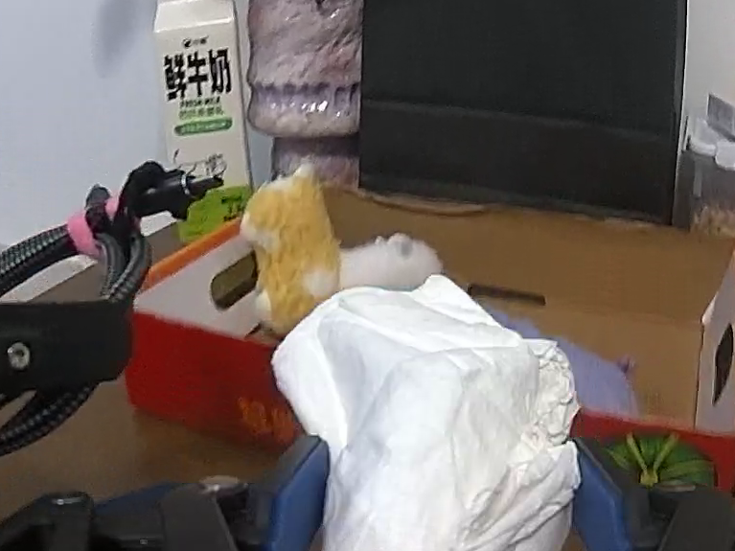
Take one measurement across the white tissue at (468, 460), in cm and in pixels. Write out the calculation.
True size: about 4.3 cm
Opposite edges: (328, 482), (573, 445)
Apparent size = sqrt((573 - 328)^2 + (482 - 445)^2) = 248 px
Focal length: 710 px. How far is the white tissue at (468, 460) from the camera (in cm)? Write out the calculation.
Distance from the camera = focal length * true size / apparent size = 710 * 4.3 / 248 = 12.3 cm
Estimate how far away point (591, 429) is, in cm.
27.4
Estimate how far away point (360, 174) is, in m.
0.59
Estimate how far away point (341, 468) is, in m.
0.12
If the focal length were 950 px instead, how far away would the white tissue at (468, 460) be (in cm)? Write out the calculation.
Distance from the camera = focal length * true size / apparent size = 950 * 4.3 / 248 = 16.5 cm
